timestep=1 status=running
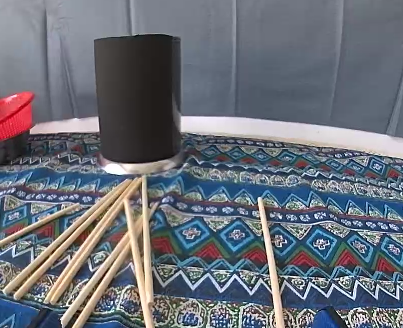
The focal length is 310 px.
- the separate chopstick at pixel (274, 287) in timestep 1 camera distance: 18.7 centimeters
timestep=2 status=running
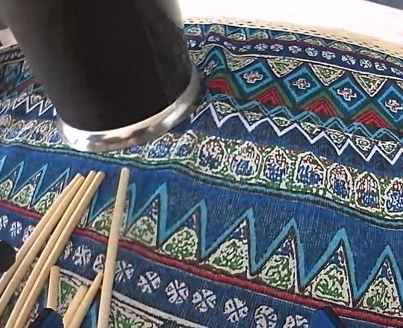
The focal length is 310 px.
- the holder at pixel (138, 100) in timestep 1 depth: 34.5 centimeters
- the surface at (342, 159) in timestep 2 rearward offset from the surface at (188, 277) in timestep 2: 3.1 centimeters
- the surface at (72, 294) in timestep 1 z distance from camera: 17.5 centimeters
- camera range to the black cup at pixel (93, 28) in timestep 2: 14.4 centimeters
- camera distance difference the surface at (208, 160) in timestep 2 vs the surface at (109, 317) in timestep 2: 5.3 centimeters
